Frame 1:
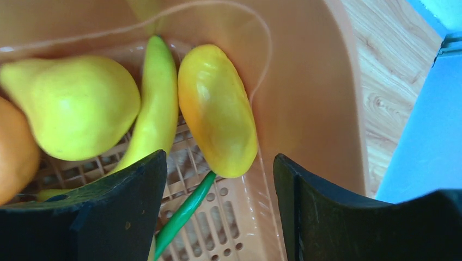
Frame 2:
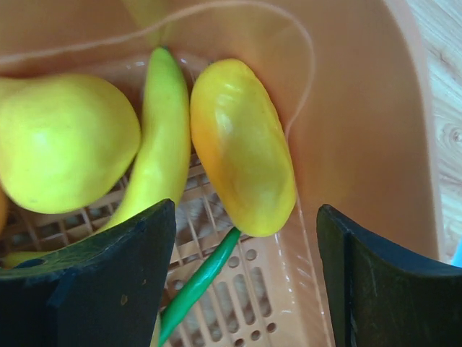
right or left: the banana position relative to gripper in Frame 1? left
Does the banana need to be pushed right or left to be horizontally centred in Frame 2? right
